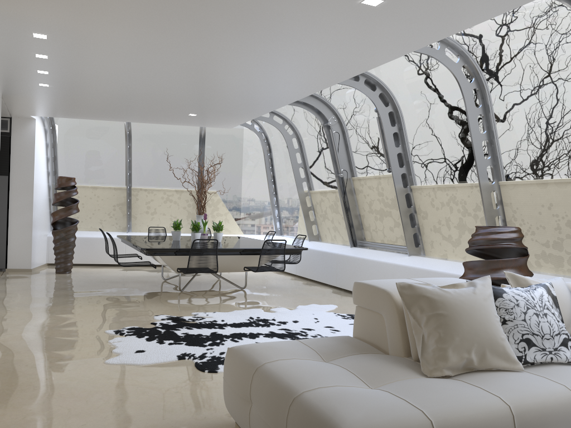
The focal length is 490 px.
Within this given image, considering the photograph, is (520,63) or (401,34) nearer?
(401,34)

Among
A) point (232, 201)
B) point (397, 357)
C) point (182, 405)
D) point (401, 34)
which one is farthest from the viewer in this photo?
point (232, 201)

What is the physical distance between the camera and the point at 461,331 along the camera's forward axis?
264 centimetres

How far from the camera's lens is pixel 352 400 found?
2154 mm

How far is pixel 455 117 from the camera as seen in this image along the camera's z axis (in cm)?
610

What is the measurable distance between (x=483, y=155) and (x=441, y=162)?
903 mm

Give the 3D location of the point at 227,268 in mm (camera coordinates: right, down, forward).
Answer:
(-906, 845, 7690)

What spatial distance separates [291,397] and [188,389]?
153cm

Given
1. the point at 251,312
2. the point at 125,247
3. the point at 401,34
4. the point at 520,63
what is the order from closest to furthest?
1. the point at 401,34
2. the point at 520,63
3. the point at 251,312
4. the point at 125,247

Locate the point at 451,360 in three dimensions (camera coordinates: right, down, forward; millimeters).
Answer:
(871, 769, 2589)

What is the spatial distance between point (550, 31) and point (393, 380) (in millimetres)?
3797

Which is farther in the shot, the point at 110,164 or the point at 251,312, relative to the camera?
the point at 110,164

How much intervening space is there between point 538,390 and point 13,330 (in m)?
4.80

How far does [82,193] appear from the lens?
1069 cm

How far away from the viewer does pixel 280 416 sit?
2.32 metres

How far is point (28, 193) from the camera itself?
935 cm

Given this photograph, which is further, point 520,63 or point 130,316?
point 130,316

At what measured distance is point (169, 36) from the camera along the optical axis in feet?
15.1

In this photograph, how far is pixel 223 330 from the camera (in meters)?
5.31

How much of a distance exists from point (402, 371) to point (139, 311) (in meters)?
4.31

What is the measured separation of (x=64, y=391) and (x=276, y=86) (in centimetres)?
428

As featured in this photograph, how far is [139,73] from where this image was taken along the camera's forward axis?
5.91 m

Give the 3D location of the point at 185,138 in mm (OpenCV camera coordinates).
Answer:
(-2183, -1648, 10784)
